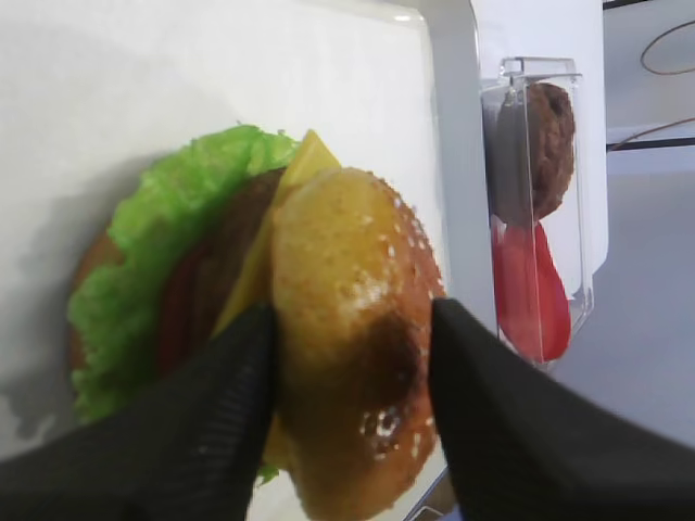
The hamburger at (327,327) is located 2.2 centimeters from the end effector's fingertips.
